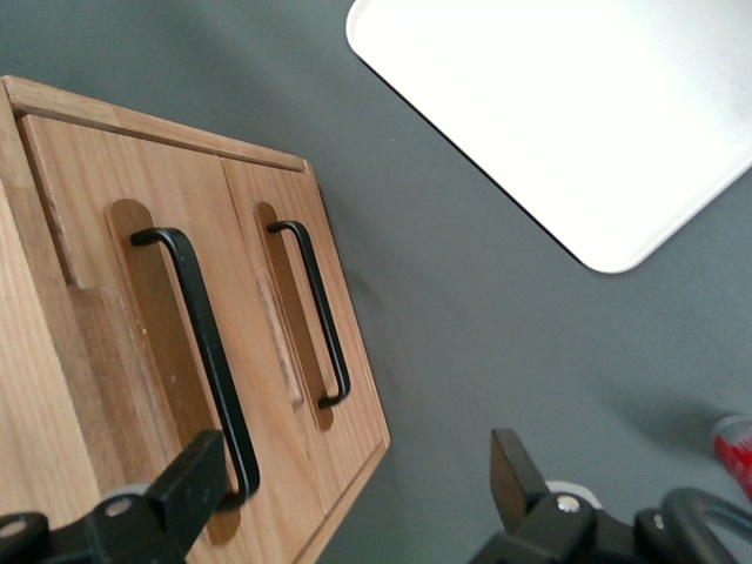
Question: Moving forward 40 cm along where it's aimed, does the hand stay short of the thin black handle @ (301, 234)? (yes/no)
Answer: No

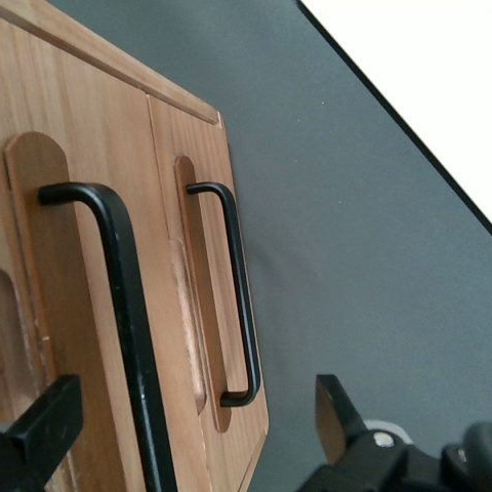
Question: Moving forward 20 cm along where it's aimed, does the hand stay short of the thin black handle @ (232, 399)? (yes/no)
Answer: No

